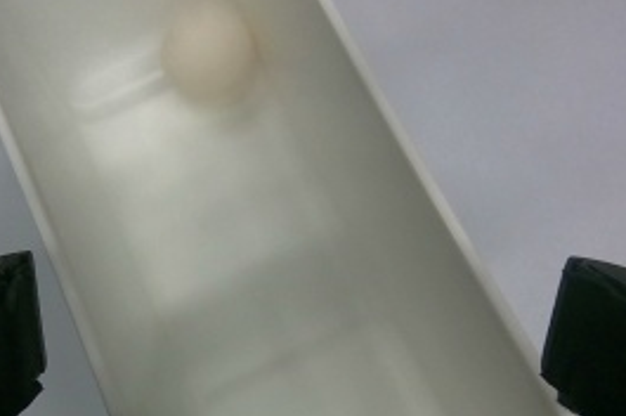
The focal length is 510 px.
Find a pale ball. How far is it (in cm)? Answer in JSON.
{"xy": [209, 50], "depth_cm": 23.9}
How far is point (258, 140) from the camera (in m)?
0.231
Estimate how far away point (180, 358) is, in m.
0.215
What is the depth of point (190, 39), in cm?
23.9
